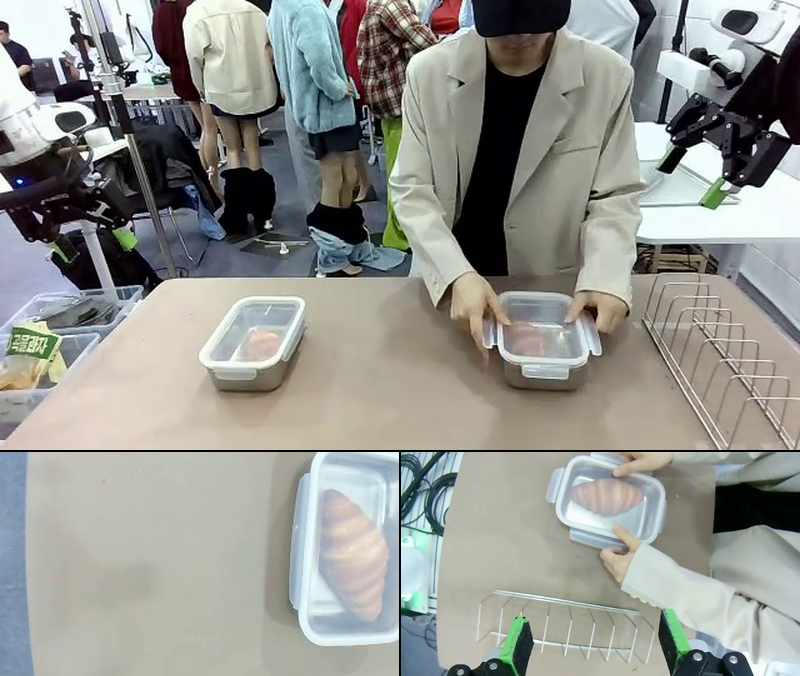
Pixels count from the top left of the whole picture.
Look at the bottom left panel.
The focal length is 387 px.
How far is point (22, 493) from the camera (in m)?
1.130
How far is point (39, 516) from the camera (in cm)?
34.1
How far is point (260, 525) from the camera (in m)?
0.389
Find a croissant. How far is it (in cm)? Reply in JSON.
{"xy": [355, 552], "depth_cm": 41.4}
